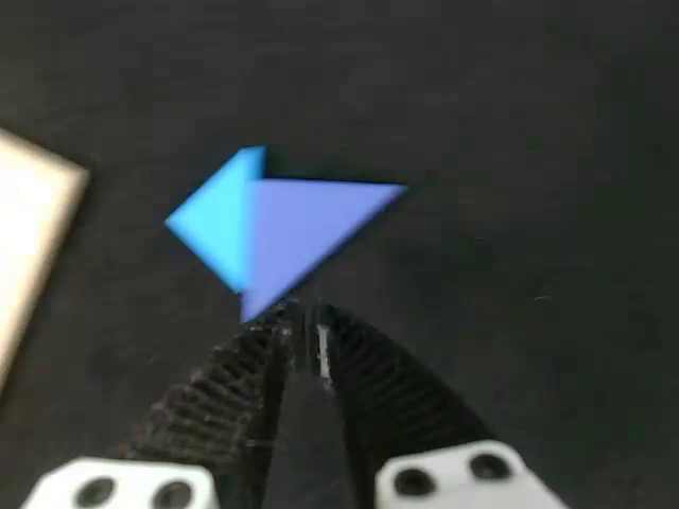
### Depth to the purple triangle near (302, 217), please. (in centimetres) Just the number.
15.7

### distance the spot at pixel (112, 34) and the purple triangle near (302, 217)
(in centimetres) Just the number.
8.0

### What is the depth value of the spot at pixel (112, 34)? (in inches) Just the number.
5.8

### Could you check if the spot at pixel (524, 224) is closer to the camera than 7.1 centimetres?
No

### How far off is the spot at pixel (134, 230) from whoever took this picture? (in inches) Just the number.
6.3

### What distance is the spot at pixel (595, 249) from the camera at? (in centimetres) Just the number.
17.9

